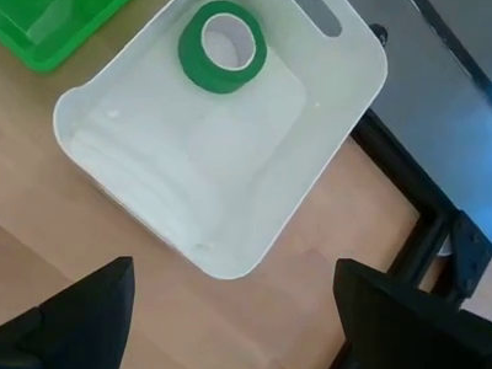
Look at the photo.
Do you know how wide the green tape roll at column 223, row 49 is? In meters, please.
0.060

